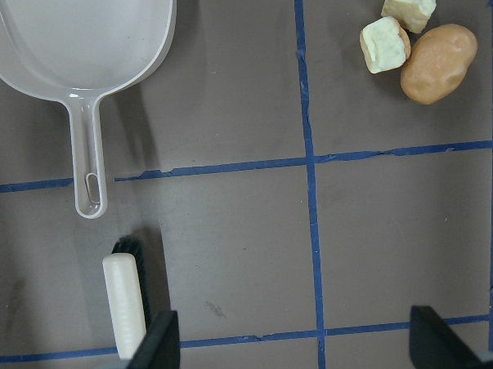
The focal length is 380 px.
> hmm, the dustpan handle at (84, 115)... left of my hand or right? Reply in plain English.
That's left.
> Can you tell how far the dustpan handle at (84, 115) is from the camera? Reply in plain English.
It's 0.414 meters away.
> What vertical correction in the tool frame aligns the tool tip with the dustpan handle at (84, 115)? Reply in plain English.
The dustpan handle at (84, 115) is 0.100 meters up.
